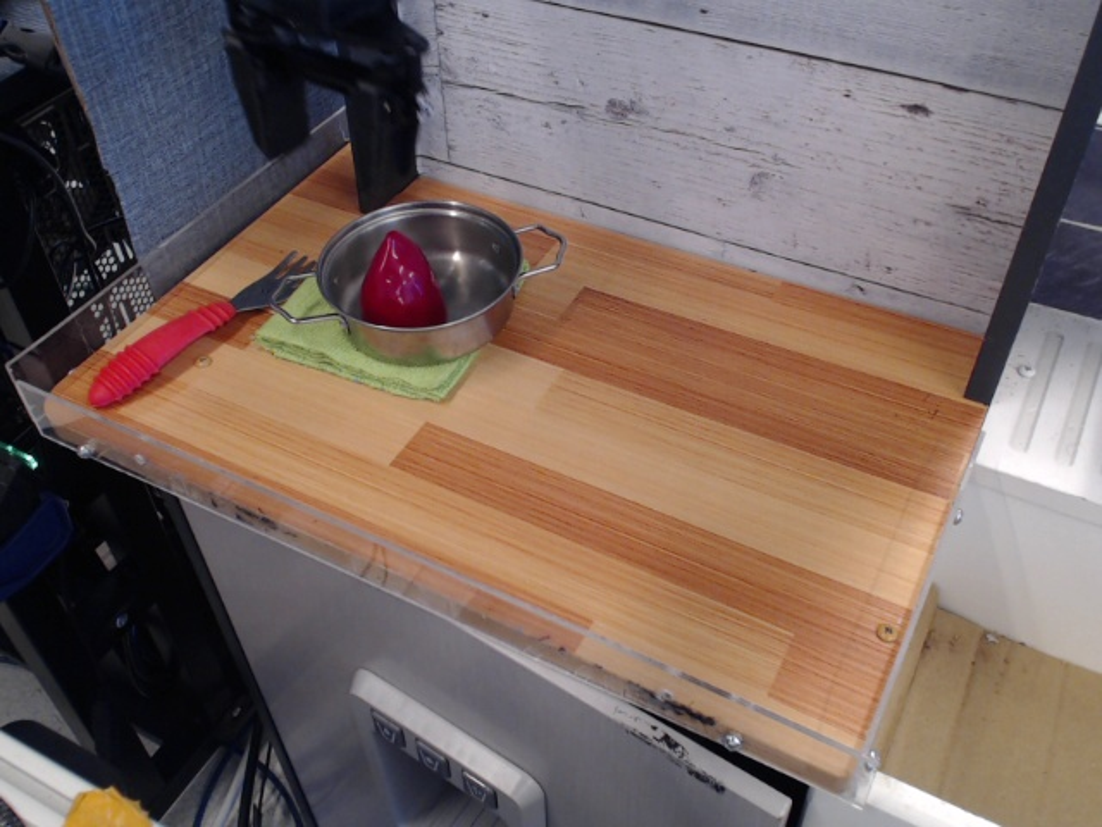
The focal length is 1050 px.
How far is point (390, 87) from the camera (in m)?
0.399
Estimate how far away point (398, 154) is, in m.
0.434
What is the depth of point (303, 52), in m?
0.424
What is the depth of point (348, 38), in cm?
39.3
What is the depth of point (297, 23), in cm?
40.0
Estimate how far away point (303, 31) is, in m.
0.399
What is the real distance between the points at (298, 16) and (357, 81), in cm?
3.1
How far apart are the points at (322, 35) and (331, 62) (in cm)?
2.0
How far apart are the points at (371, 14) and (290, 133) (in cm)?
7.4
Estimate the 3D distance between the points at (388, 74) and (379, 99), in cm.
1.0
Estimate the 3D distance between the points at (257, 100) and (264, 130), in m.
0.014
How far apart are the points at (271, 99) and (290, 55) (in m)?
0.025
